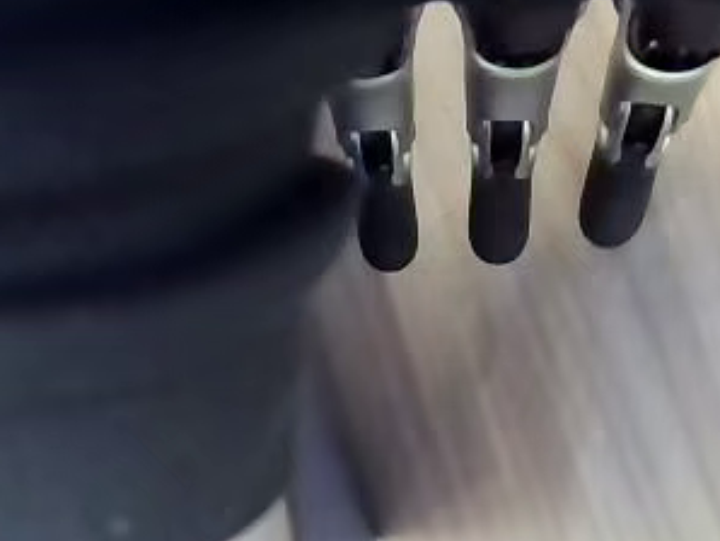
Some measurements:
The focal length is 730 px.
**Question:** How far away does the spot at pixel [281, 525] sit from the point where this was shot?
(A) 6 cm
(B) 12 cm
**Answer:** A

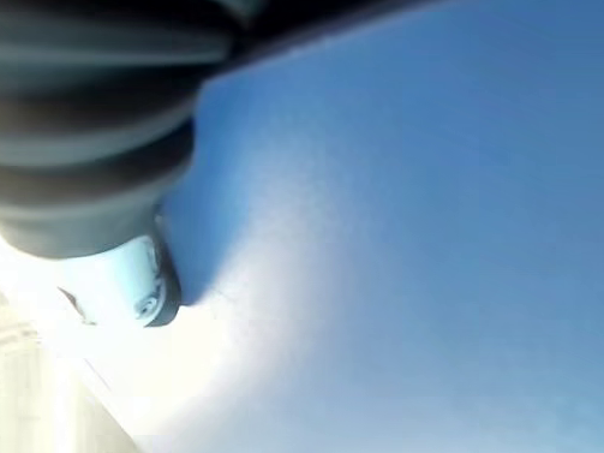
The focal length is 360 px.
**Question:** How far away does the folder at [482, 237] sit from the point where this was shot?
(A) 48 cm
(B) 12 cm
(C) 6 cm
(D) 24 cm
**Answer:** C

